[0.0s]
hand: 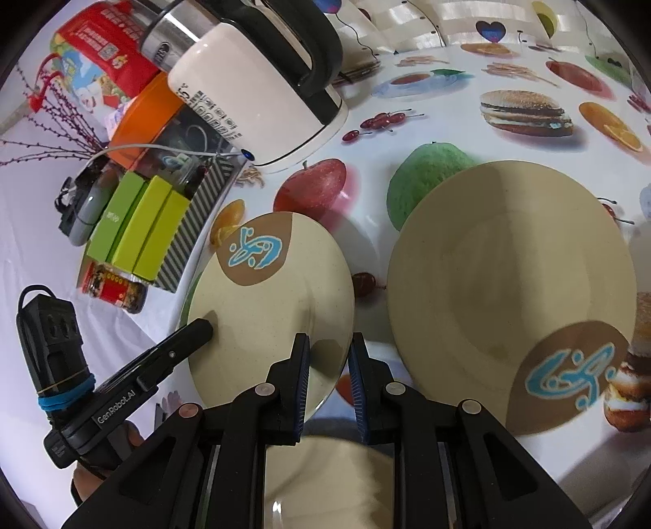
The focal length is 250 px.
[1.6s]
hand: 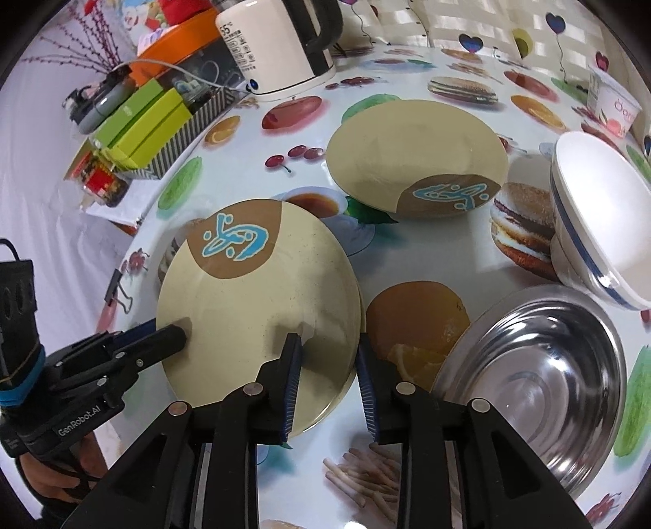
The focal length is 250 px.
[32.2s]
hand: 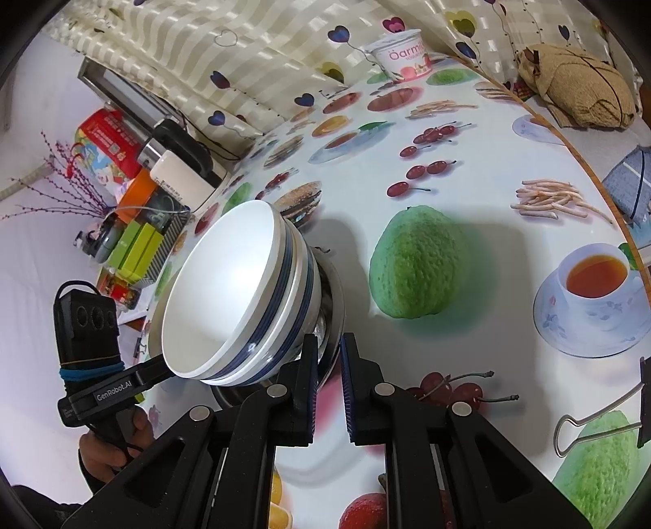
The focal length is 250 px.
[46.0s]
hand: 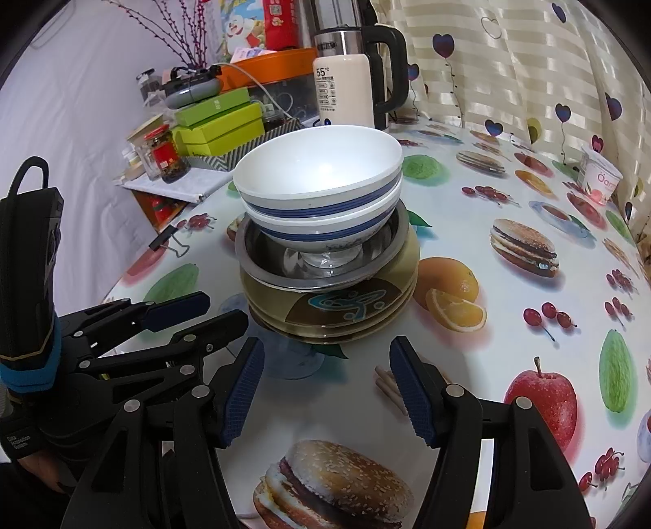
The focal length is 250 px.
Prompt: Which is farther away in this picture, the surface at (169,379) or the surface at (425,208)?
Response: surface at (425,208)

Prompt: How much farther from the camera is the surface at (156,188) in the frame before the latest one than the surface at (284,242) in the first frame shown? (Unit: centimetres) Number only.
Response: 45.7

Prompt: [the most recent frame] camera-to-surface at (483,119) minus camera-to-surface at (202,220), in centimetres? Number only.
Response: 9.3

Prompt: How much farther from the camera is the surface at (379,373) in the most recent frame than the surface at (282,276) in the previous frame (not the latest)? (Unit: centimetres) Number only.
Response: 5.3

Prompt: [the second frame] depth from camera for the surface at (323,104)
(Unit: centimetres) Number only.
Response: 25.9

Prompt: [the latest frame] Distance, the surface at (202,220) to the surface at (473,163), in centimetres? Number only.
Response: 44.7

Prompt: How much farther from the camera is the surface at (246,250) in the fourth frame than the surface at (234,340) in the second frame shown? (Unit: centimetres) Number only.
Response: 3.0

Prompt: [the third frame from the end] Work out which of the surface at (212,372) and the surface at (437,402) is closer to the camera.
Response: surface at (437,402)

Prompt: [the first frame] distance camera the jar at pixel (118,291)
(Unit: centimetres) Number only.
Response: 34.9

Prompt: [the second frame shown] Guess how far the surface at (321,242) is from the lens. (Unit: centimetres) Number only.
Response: 13.6

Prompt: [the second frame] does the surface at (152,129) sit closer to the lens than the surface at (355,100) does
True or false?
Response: False

